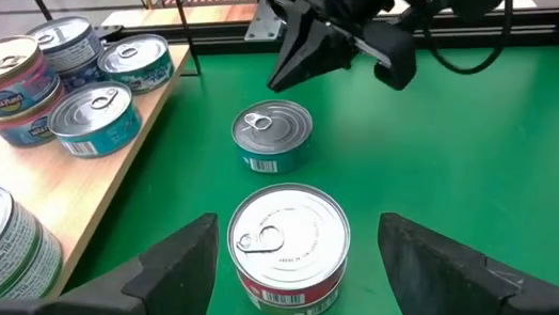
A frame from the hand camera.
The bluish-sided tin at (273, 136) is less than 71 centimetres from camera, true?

yes

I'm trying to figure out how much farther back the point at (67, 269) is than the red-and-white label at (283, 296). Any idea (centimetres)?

4

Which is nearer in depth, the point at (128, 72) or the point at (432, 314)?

point at (432, 314)

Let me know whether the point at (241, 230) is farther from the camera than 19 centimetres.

yes

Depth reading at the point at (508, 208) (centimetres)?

31

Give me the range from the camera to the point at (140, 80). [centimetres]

40

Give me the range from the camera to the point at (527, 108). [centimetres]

39

